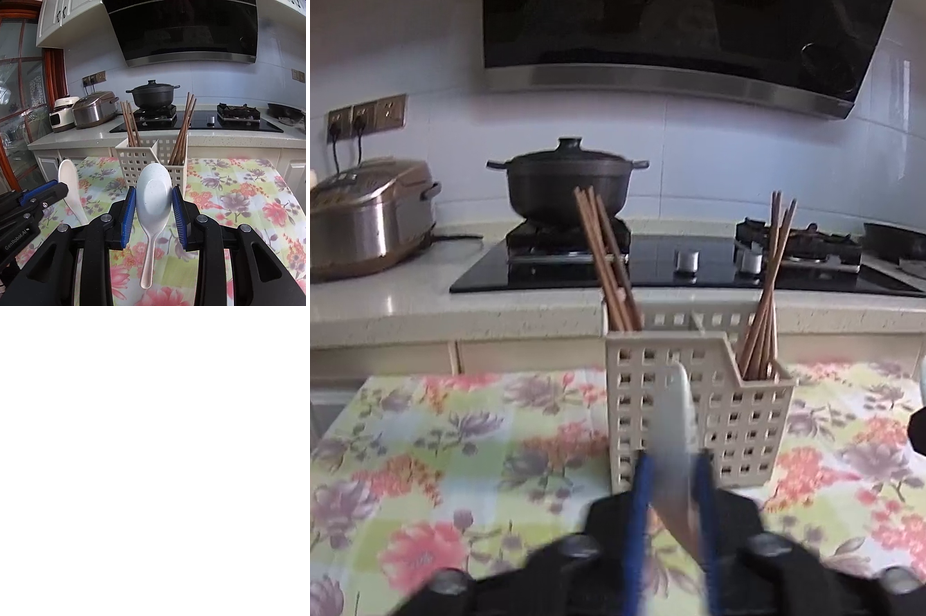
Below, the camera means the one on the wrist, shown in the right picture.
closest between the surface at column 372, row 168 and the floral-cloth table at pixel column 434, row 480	floral-cloth table at pixel column 434, row 480
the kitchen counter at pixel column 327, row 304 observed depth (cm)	55.5
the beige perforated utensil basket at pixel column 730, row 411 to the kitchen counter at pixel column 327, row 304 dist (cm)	60.0
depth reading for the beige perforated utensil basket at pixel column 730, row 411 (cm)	30.4
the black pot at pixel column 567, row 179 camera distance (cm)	67.6
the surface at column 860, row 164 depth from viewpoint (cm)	105.5
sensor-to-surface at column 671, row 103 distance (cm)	98.6
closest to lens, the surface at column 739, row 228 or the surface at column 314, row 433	surface at column 314, row 433
